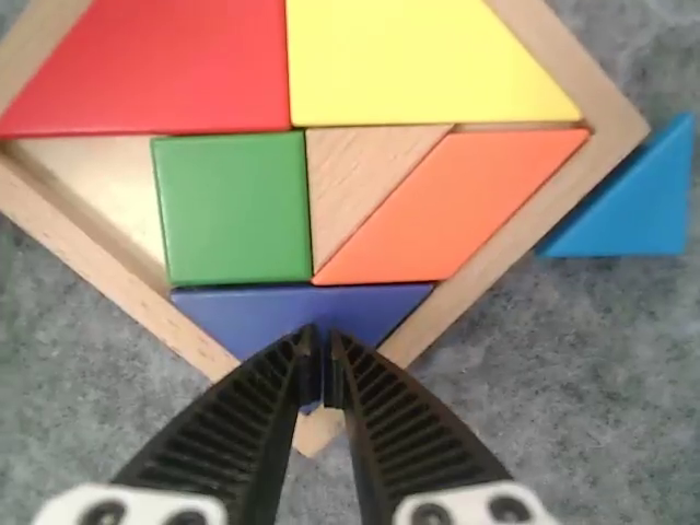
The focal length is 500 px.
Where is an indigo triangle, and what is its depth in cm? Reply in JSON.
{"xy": [296, 307], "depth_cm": 12.3}
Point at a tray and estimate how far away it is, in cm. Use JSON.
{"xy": [514, 236], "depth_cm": 12.2}
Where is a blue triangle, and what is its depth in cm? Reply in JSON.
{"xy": [629, 209], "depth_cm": 12.2}
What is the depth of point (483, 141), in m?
0.115
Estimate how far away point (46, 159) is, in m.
0.123
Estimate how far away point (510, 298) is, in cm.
13.5
